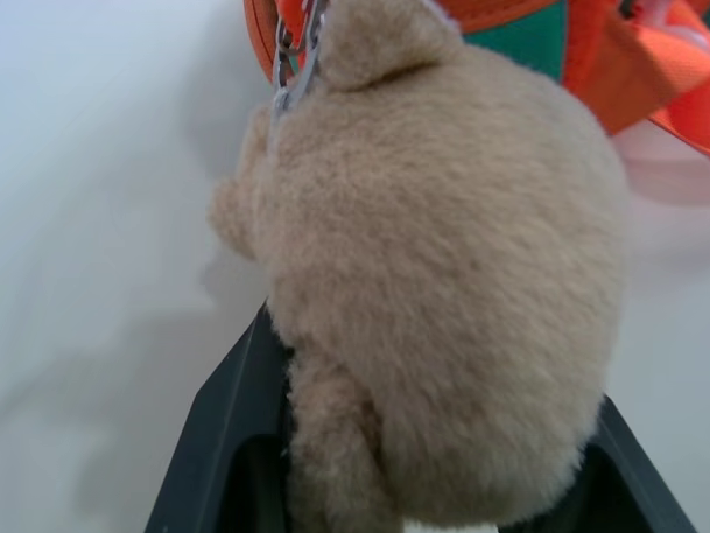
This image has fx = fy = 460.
I want to know how far the spot at 329,324 is from the camera. (Unit: mm) Digits only.
62

Determine whether the spot at 421,322 is located at a distance greater than 79 mm from the camera.
nope

Work out how far the spot at 331,388 is from the plush charm at 448,267. (Unit: mm) Digits only.
22

In the actual world, the spot at 421,322 is how far from the spot at 285,201? (Unit: mm) Digits only.
28

Give me the depth of the spot at 285,201. (Unit: mm) Digits only.
69

How far away from the viewer does the plush charm at 448,267 sit? (Unit: mm) Digits only.
57

Let me know the depth of the spot at 445,89. (Unit: mm) Digits only.
62

Does the spot at 346,124 lie beyond 40 mm of the camera?
yep

